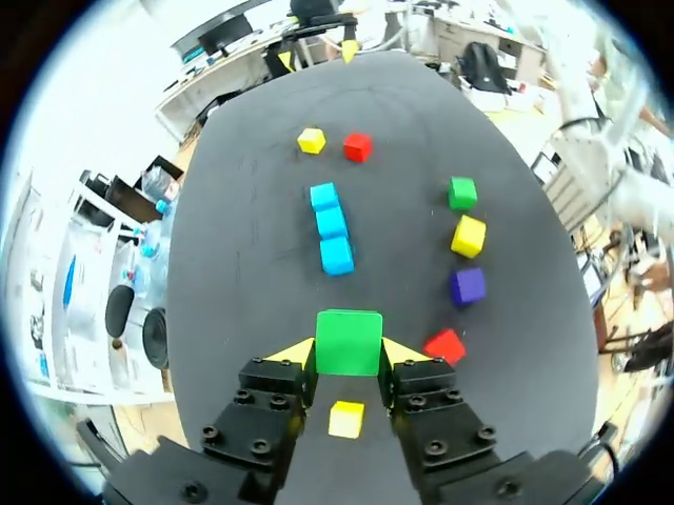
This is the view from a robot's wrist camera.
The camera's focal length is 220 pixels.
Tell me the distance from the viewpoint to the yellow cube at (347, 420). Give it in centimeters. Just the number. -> 17.6
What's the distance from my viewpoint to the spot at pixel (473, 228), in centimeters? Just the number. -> 21.8
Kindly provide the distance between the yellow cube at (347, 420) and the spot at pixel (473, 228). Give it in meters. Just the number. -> 0.243
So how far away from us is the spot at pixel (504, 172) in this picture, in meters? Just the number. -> 0.268
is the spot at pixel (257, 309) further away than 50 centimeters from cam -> No
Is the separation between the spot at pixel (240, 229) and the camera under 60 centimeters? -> Yes
